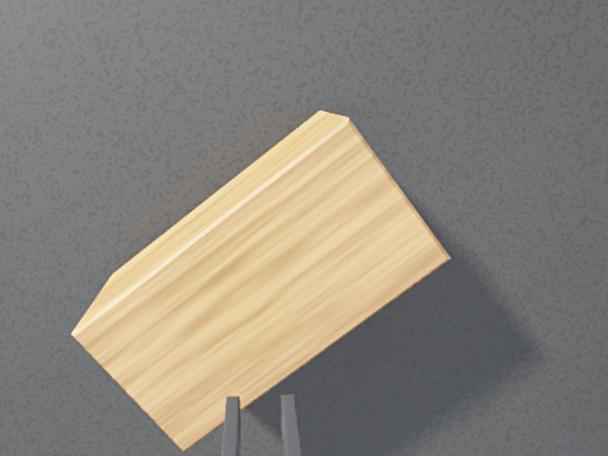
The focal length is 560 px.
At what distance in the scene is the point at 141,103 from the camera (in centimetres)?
20.1

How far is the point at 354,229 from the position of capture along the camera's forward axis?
161 millimetres

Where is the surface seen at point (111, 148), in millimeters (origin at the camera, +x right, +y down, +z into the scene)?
(-72, -30, 203)

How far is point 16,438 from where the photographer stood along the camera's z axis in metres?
0.227

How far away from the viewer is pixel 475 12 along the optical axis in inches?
8.16

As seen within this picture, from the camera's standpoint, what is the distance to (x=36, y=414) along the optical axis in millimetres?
225

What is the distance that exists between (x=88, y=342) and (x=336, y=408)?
0.120 m

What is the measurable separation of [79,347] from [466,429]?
0.170 metres

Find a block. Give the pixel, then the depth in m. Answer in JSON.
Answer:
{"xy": [259, 278], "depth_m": 0.161}

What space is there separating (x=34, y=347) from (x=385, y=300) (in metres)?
0.146

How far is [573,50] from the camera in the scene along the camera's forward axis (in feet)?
0.705

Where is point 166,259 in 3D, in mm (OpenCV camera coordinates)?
(-40, 9, 158)

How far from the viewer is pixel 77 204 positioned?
8.14 inches

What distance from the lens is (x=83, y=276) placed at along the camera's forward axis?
0.214 metres
